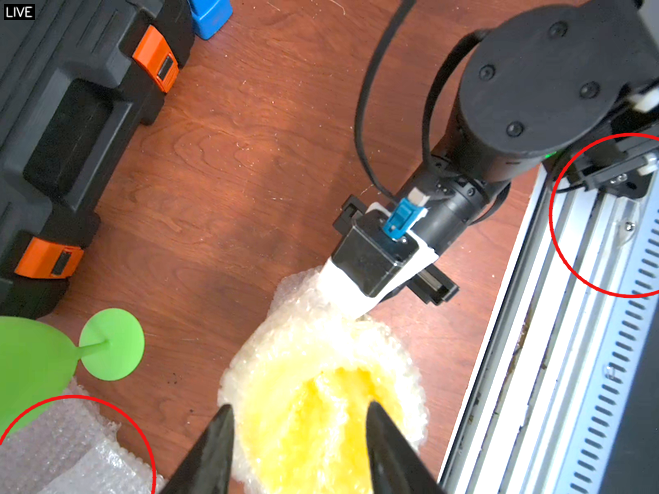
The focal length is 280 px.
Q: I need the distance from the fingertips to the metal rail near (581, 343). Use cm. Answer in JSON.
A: {"value_cm": 35.7}
